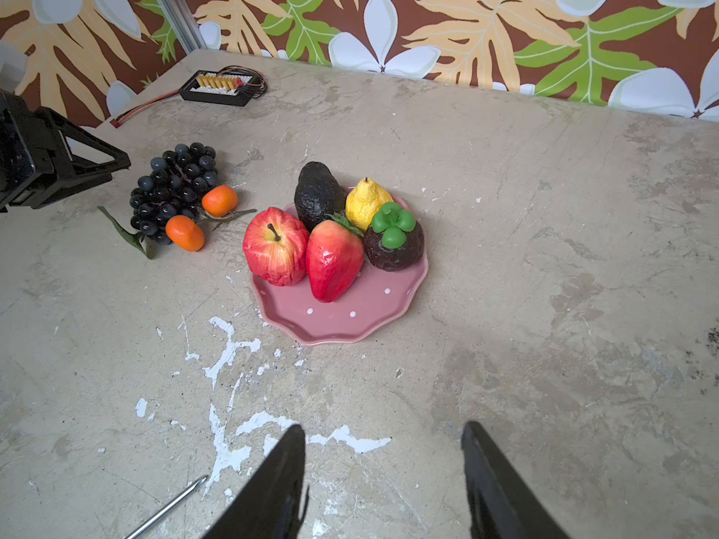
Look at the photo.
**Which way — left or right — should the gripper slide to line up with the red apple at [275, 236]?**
Left

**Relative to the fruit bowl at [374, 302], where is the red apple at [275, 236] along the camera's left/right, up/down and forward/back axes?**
Left 9.4 centimetres, up 6.1 centimetres, back 2.7 centimetres

